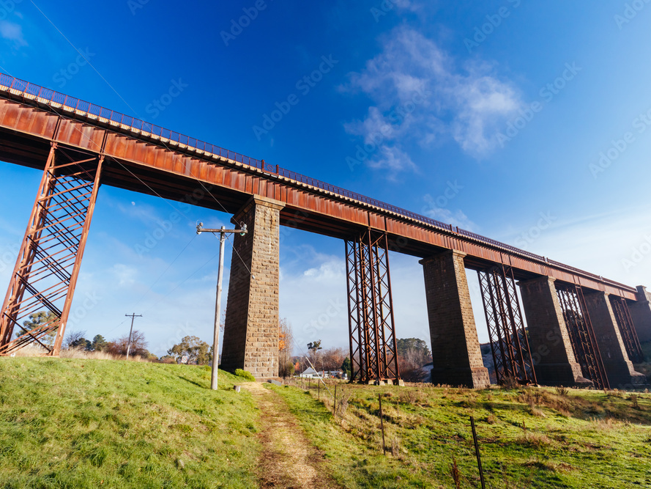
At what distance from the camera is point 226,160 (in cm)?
1894

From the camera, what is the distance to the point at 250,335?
16.8 m

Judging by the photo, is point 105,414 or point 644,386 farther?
point 644,386

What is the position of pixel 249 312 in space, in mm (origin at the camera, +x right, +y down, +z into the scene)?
(-4071, 3685, 17182)

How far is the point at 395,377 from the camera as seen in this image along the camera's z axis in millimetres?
22900

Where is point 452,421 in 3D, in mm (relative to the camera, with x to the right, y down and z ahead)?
(5392, 7425, 13008)

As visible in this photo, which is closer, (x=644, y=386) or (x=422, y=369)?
(x=644, y=386)

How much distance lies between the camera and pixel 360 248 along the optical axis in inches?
974

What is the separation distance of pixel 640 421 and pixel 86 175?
97.8 ft

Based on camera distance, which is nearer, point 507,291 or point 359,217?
point 359,217

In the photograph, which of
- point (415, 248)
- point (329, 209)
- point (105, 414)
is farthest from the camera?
point (415, 248)

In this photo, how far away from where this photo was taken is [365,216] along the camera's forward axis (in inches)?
966

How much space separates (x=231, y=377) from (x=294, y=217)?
37.1ft

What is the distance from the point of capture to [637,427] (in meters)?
12.5

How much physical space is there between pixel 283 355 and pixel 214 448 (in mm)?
51498

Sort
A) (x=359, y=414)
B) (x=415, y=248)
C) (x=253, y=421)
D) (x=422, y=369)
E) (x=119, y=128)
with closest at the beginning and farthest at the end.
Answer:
(x=253, y=421) → (x=359, y=414) → (x=119, y=128) → (x=415, y=248) → (x=422, y=369)

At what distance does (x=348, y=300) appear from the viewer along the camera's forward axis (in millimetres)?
24178

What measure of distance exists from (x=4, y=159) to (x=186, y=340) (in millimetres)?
45822

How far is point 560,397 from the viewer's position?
62.4ft

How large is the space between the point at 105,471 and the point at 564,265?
47091 mm

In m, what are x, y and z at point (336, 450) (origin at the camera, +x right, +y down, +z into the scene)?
(0.32, 5.62, 8.57)

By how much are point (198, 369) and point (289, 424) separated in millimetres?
6369

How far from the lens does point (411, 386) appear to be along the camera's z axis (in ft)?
72.2
